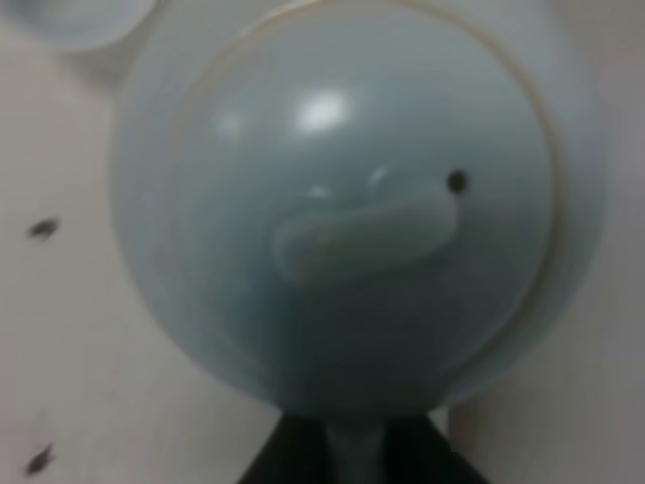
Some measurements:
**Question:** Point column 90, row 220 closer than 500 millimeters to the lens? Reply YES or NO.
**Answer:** YES

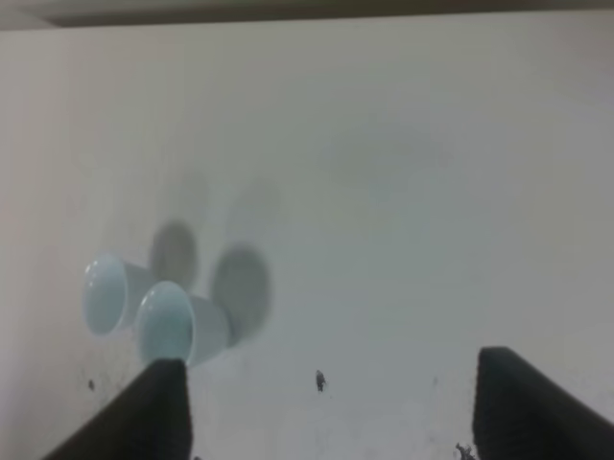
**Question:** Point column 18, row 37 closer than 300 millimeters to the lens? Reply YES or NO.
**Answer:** NO

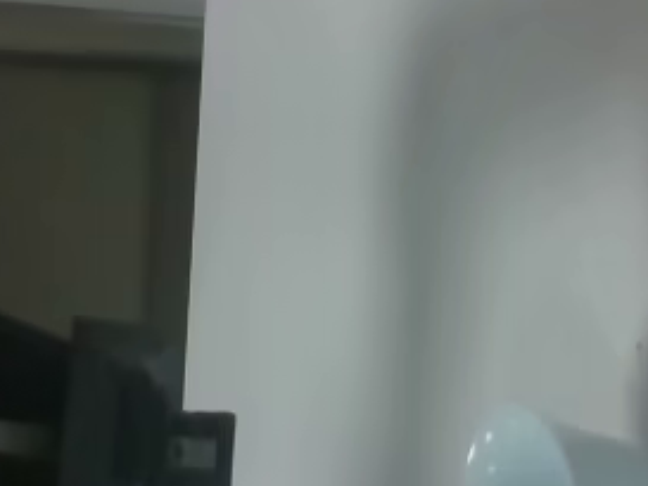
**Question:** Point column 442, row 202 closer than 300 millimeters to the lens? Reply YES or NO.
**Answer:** NO

